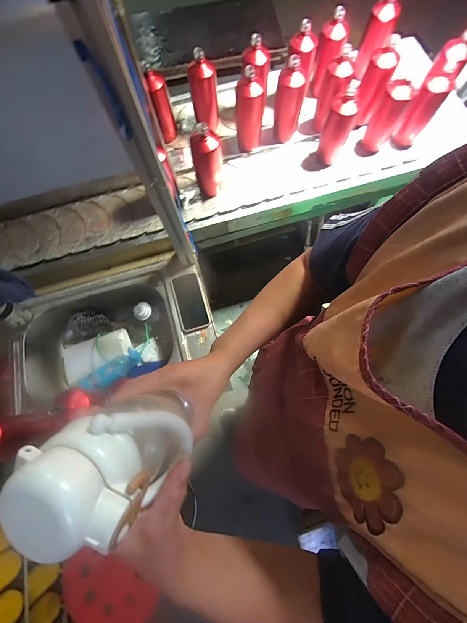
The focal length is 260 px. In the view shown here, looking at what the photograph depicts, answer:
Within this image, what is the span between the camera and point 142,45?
6.176ft

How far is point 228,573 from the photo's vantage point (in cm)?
24.1

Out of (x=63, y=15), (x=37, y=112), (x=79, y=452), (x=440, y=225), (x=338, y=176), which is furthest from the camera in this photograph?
(x=338, y=176)

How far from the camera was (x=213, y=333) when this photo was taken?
723mm

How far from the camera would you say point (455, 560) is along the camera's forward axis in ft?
0.47

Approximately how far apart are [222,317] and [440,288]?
125.5cm

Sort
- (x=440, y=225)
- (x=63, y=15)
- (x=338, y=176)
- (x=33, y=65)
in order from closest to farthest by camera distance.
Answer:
(x=440, y=225) → (x=63, y=15) → (x=33, y=65) → (x=338, y=176)

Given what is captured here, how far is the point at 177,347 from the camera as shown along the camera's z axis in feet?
2.35

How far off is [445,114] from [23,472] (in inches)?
54.29

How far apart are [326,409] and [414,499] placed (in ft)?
0.35

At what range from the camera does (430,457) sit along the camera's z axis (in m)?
0.17

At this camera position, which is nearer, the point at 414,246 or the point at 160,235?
the point at 414,246

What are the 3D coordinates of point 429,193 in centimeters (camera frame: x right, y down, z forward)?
(15.8, -9.5, 21.0)

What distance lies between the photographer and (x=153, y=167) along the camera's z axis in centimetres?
42.3

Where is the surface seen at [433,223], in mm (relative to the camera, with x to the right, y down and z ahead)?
(156, -68, 202)

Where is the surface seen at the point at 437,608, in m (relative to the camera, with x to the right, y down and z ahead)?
(0.115, 0.167, 0.146)

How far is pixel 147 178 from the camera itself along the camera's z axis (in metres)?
0.44

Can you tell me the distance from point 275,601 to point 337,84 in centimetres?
108.1

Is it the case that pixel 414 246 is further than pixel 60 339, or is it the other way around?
pixel 60 339

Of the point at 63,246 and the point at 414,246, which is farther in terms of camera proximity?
the point at 63,246

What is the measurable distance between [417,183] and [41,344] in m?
0.95

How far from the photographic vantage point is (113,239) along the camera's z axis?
773mm

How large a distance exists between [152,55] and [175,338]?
2336 mm
